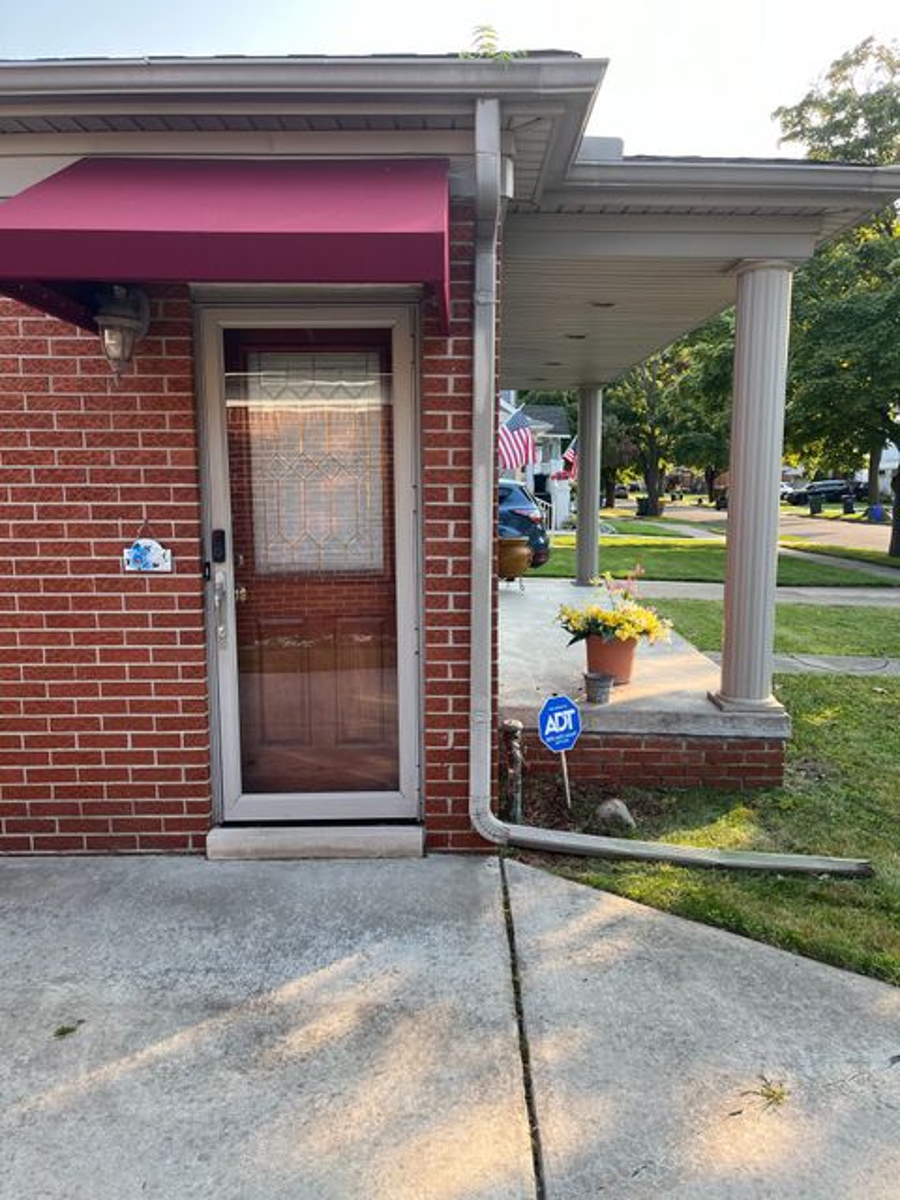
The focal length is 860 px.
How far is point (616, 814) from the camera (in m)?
4.145
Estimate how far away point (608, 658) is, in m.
5.172
